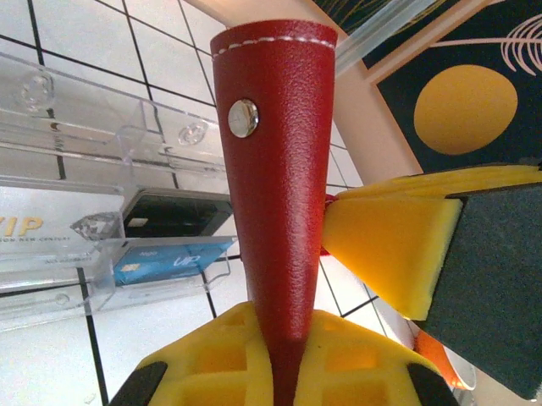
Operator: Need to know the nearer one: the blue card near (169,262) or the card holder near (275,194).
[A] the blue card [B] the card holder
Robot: [B]
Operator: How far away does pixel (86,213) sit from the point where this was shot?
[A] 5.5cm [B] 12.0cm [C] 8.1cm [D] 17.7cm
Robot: [D]
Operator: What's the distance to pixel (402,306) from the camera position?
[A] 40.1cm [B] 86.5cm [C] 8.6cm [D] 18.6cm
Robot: [C]
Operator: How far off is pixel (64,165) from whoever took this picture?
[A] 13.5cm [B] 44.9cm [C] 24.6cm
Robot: [C]
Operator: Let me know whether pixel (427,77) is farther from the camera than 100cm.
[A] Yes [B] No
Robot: [B]
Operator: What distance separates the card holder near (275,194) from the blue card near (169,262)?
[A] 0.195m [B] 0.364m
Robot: [A]
